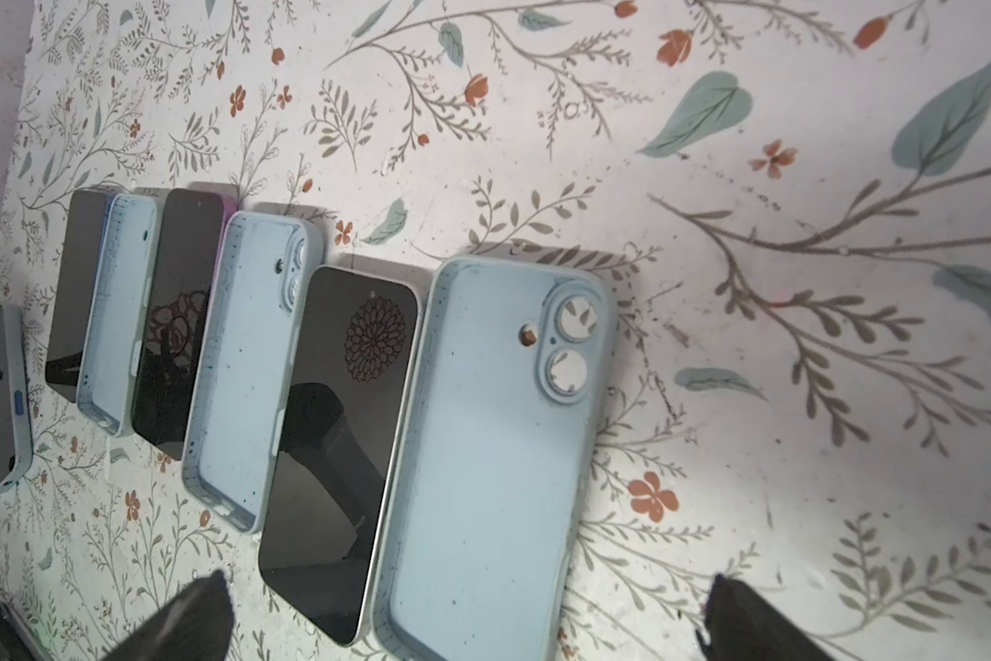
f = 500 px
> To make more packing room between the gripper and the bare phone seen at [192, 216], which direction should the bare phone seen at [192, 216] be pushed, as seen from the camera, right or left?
left
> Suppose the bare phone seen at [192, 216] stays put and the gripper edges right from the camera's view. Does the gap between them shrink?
no
